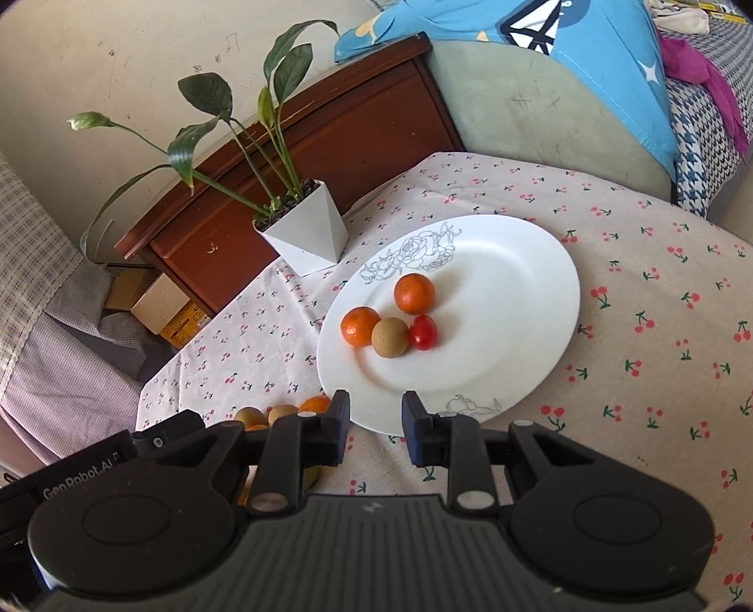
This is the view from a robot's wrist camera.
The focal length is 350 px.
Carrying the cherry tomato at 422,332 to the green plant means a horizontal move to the left in the frame.
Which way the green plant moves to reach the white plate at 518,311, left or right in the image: right.
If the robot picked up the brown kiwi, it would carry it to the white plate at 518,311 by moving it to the right in the frame.
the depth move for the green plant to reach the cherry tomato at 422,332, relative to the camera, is closer
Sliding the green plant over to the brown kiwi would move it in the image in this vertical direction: down.
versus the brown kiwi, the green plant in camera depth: farther
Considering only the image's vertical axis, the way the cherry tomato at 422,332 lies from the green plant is down.
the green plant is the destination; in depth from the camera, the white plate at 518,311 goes farther
